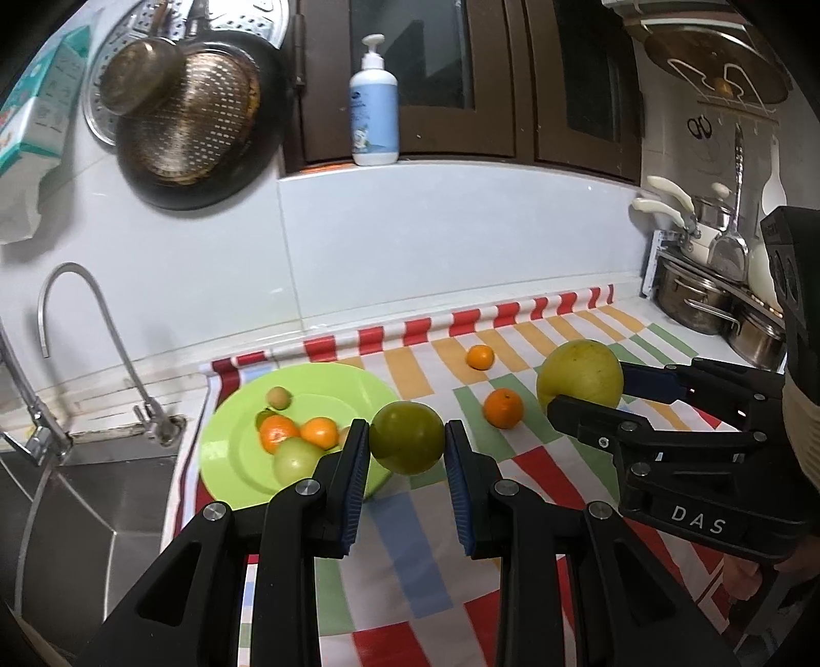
### I'm curious how wide the small orange located at (502, 408) is. [mm] No need to be exact. Don't use digits.
Forty millimetres

### What's the range from the camera to the small orange located at (502, 408)? [mm] No need to be exact. Don't use digits.
Two hundred ninety-six millimetres

### If I'm looking through this camera, how far away is the green plate located at (234, 466)? [mm] No need to be exact. Don't use digits.
Two hundred sixty-three millimetres

